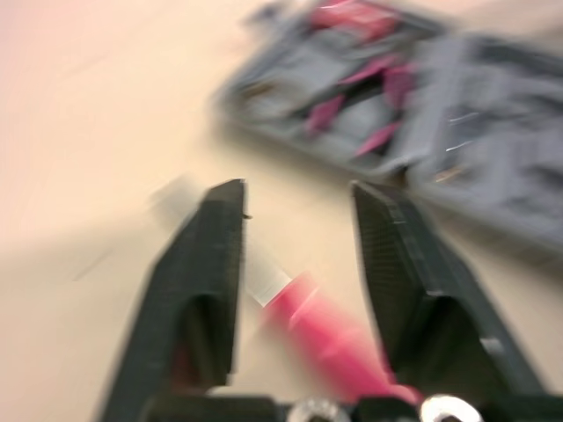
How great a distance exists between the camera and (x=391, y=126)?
0.23 m

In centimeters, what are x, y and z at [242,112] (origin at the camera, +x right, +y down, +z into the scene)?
(-2.7, -6.8, 23.9)

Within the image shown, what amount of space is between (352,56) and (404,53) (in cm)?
4.2

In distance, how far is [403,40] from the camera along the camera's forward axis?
287mm

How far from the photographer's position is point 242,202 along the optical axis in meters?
0.09

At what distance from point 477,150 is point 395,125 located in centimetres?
5.3

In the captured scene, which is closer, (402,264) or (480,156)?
(402,264)

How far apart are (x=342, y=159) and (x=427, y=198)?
54mm

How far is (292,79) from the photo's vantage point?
255 mm

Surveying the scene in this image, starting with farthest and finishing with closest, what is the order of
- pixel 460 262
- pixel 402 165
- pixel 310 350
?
pixel 402 165, pixel 310 350, pixel 460 262

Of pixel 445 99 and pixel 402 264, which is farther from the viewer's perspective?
pixel 445 99

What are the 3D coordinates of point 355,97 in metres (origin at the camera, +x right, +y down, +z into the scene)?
(0.054, -0.083, 0.252)

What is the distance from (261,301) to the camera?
0.16 m

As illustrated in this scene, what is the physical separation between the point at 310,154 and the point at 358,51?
12.1 centimetres

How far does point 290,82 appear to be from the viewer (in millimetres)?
254

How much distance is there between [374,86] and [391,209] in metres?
0.21

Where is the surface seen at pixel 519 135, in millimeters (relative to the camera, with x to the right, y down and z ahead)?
(157, -50, 225)

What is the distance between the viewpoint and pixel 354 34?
289 millimetres

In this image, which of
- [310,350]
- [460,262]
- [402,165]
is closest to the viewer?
[460,262]

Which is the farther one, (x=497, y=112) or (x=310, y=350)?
(x=497, y=112)

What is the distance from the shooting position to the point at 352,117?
234 millimetres

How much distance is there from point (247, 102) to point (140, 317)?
20.7 cm

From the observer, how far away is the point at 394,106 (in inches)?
9.46
